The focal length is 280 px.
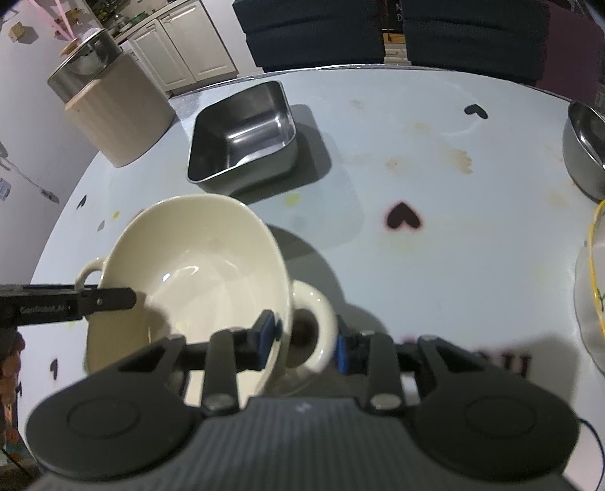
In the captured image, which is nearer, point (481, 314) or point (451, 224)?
point (481, 314)

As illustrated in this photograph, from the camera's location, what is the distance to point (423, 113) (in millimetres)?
255

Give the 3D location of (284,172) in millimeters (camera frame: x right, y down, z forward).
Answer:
(-17, -78, 247)

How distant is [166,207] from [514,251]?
0.27 m

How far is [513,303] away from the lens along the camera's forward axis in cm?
15.7

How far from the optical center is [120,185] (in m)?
0.36

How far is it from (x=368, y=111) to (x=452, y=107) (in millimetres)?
98

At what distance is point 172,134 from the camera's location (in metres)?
0.37

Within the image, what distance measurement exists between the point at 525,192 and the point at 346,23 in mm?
619

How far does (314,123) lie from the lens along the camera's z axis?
28.7 cm

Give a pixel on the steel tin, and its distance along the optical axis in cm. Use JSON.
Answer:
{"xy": [241, 139], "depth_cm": 30.8}

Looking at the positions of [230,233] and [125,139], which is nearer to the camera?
[230,233]

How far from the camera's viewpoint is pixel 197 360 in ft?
0.29

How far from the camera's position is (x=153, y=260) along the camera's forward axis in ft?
0.67

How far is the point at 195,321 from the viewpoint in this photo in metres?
0.19

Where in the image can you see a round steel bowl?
(584, 147)

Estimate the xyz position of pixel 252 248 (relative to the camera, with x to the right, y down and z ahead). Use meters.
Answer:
(-0.032, -0.006, 0.179)

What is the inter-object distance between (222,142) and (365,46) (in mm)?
539

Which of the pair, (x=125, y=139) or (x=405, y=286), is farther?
(x=125, y=139)
